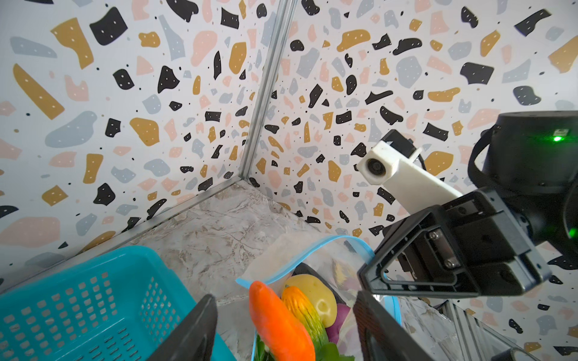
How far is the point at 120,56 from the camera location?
28.3 centimetres

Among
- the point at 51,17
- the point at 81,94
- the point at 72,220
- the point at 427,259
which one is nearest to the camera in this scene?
the point at 427,259

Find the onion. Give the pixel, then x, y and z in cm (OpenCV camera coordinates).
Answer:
[341,313], at (9.3, 18.8, 33.2)

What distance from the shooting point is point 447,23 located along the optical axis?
42.6 centimetres

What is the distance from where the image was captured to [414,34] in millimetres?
450

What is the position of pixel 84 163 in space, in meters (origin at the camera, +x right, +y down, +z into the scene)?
(-0.304, -0.038, 0.307)

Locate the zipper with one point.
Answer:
[317,245]

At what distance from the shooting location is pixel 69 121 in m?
0.27

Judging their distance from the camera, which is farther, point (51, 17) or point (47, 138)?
point (47, 138)

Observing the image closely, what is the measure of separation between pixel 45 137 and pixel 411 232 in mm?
428

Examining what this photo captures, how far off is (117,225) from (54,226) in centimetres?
9.7

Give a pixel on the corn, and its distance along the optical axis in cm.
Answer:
[301,307], 27.4 cm

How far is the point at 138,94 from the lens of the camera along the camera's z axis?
0.33 m

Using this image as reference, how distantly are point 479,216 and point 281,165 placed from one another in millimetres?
564

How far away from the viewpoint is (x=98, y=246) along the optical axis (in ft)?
1.24

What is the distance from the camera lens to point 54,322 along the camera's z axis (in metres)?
0.23

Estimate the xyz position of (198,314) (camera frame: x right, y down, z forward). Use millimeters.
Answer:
(-34, 45, 79)

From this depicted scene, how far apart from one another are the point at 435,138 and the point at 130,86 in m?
0.63

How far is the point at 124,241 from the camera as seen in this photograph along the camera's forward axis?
0.40 meters

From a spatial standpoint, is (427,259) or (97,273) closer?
(427,259)
